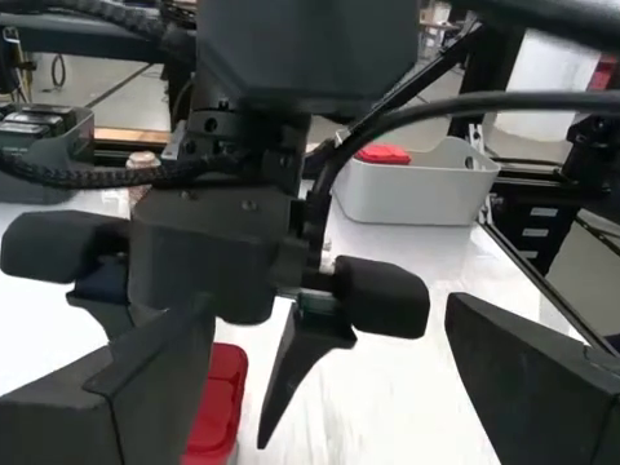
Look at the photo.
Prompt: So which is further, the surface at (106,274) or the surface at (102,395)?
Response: the surface at (106,274)

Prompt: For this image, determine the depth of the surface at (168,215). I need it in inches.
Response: about 5.1 in

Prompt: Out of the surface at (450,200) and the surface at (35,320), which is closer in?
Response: the surface at (35,320)

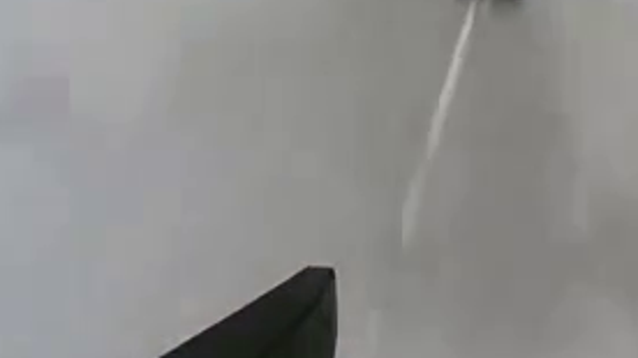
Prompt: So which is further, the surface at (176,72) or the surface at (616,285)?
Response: the surface at (176,72)

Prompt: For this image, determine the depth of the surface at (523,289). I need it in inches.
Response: about 9.1 in

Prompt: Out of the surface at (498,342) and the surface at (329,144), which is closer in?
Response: the surface at (498,342)

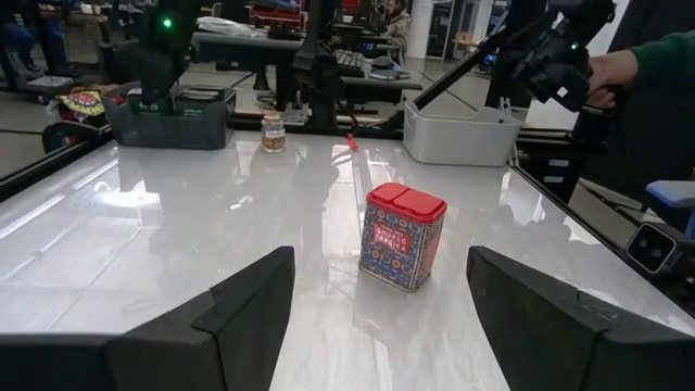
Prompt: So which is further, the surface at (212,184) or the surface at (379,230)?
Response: the surface at (212,184)

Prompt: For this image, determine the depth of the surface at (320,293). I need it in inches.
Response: about 12.6 in

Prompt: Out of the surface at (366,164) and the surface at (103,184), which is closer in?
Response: the surface at (103,184)

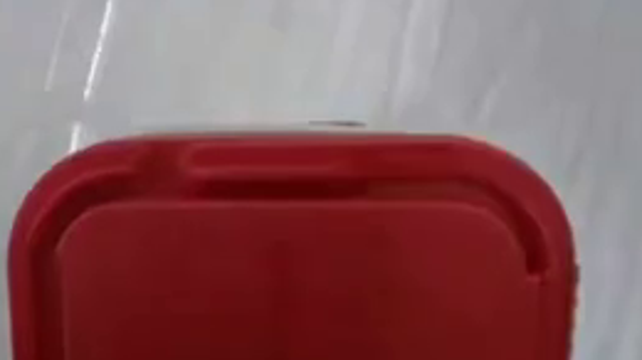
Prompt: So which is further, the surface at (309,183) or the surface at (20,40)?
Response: the surface at (20,40)

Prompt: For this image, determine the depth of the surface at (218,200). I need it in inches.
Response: about 2.7 in

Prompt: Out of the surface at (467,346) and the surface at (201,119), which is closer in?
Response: the surface at (467,346)

